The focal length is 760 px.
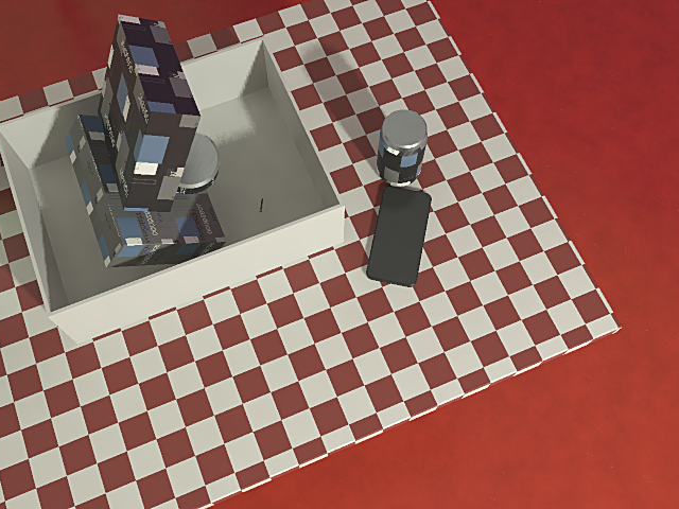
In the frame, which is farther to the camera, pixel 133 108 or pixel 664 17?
pixel 664 17

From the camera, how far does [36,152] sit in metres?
1.12

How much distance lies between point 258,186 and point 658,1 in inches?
60.73

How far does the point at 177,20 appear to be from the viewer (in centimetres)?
208.4

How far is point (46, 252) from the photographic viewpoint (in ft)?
3.43

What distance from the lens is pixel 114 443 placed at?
0.99 meters

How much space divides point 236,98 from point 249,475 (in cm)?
58.2

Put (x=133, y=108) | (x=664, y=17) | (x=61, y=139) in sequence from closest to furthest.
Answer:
(x=133, y=108), (x=61, y=139), (x=664, y=17)

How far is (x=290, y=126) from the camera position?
1155 millimetres

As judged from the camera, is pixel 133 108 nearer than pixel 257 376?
Yes

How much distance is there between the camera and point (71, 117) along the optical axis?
1.08 metres

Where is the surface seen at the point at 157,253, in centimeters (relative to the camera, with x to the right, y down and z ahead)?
(-24.3, -0.1, 100.7)

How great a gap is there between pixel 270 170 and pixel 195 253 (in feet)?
0.61

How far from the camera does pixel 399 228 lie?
1.11m

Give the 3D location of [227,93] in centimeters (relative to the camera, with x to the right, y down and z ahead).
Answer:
(-17.6, -25.2, 118.4)

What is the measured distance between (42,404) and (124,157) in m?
0.35

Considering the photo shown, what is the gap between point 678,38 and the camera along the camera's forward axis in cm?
207.6
